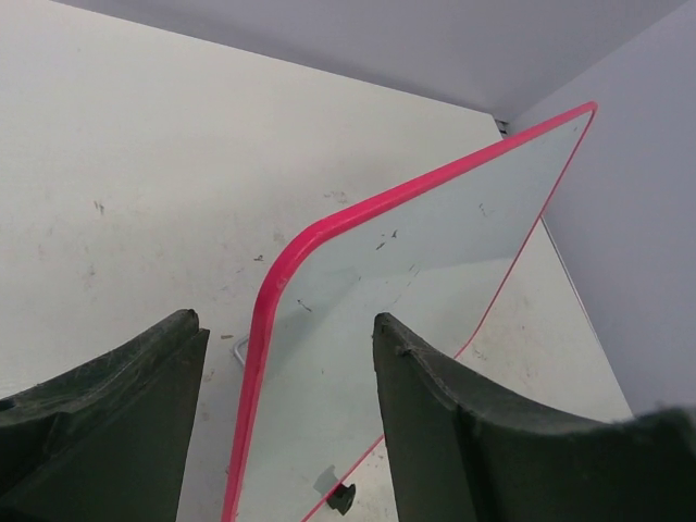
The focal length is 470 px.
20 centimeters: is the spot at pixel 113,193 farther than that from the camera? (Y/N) Y
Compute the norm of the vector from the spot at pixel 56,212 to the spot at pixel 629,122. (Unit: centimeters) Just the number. 93.8
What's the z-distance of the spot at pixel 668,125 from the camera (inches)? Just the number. 33.7
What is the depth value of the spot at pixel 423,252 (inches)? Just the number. 9.7
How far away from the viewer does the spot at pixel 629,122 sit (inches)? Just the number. 35.3
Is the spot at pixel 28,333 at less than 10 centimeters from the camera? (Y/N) N
